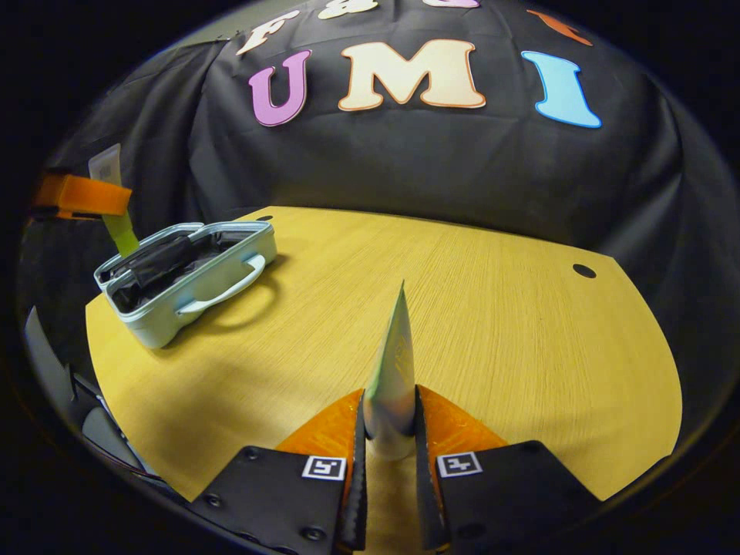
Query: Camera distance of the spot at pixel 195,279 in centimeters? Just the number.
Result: 27.7
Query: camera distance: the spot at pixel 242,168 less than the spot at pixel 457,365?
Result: No.
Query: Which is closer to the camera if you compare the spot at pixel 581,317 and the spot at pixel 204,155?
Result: spot at pixel 581,317
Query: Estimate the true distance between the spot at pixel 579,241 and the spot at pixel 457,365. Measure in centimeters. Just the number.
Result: 55.5
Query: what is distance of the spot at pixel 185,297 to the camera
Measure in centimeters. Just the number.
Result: 26.5
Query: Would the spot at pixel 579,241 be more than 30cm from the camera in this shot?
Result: Yes.
